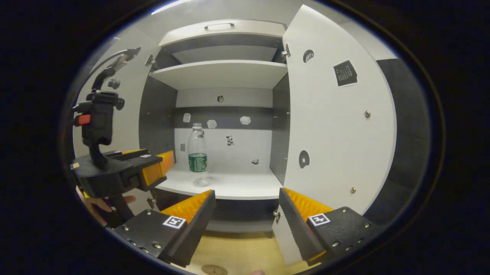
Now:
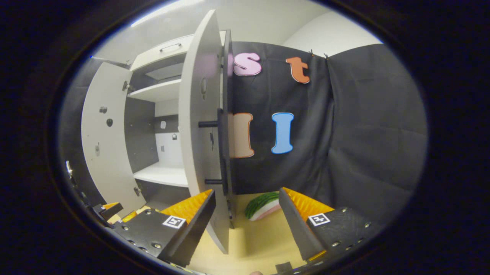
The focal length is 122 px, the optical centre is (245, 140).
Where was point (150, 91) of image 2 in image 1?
[180, 70]
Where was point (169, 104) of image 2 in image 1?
[194, 93]
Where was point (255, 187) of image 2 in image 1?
hidden
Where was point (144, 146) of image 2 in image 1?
[160, 142]
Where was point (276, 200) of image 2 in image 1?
hidden
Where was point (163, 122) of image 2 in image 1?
[187, 114]
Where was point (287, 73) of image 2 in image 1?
hidden
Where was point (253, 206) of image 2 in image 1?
hidden
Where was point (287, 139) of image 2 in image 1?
hidden
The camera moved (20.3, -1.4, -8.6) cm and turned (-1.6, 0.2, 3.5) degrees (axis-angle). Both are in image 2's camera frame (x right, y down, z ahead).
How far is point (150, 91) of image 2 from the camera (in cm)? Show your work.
Match in image 1: (180, 70)
Lens distortion: too large to triangulate
Estimated depth ~ 38.3 cm
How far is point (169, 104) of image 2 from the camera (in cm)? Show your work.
Match in image 1: (194, 93)
Lens distortion: too large to triangulate
Estimated depth ~ 60.4 cm
